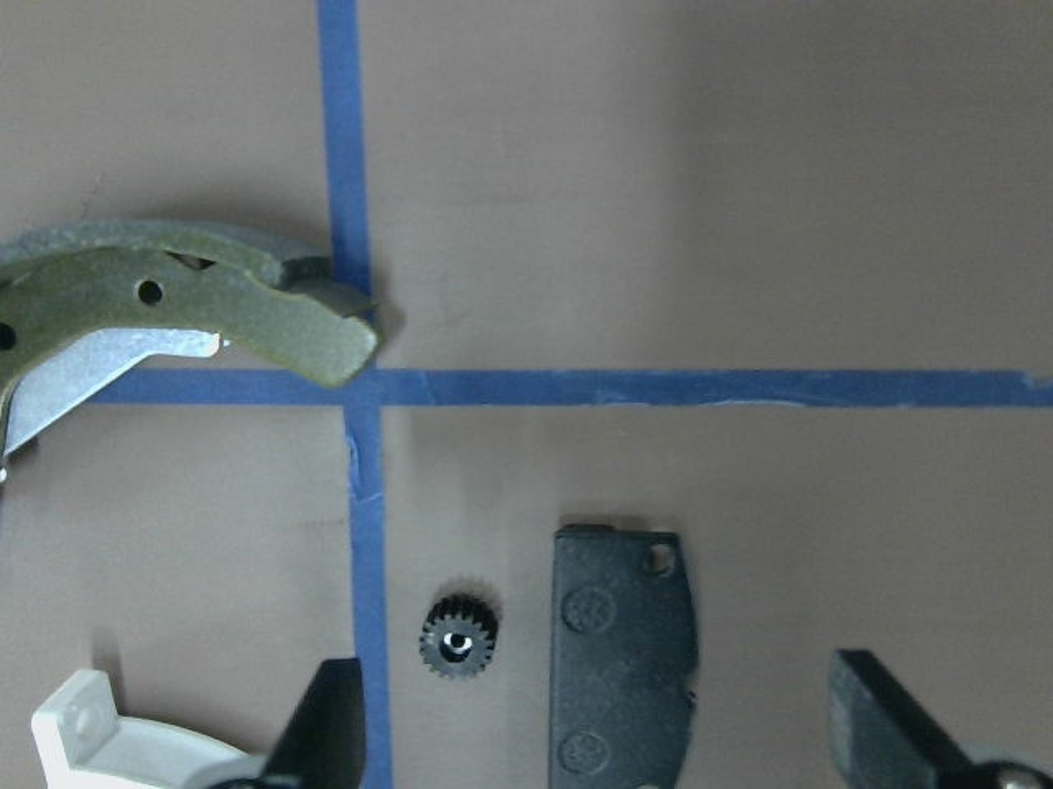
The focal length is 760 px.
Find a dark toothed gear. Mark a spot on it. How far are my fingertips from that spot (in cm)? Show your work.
Where the fingertips would meet: pixel (590, 670), depth ≈ 16.0 cm
Dark toothed gear: pixel (458, 633), depth ≈ 21.6 cm
Forward = object depth - fingertip depth = 21.6 - 16.0 = 5.6 cm
Right of the fingertips ≈ -3.3 cm
Down from the fingertips ≈ 0.9 cm
Distance = √(forward² + right² + down²) = √(5.6² + (-3.3)² + 0.9²) = 6.6 cm
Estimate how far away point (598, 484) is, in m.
0.21
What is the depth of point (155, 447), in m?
0.21
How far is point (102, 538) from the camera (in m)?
0.22
